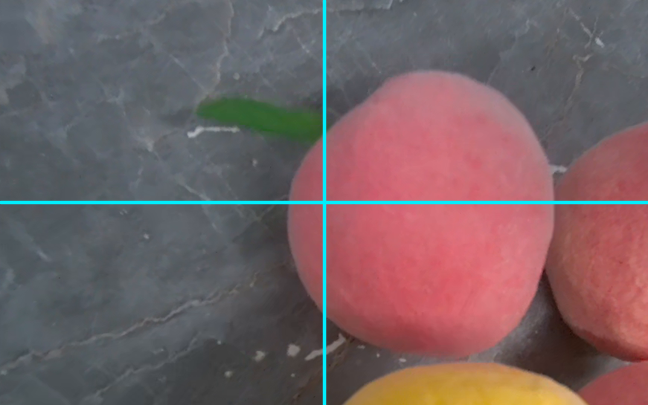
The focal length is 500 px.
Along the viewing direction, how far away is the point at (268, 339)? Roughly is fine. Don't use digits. Sixteen centimetres
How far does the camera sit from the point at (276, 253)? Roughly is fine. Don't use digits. Seventeen centimetres
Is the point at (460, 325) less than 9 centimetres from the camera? No
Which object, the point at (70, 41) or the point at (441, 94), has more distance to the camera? The point at (70, 41)
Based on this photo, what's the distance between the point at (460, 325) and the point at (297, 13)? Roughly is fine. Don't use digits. Thirteen centimetres
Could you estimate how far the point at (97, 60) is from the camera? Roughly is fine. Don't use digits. Eighteen centimetres
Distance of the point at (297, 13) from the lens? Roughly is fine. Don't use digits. Twenty-one centimetres
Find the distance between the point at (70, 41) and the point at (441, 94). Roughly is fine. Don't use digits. Twelve centimetres
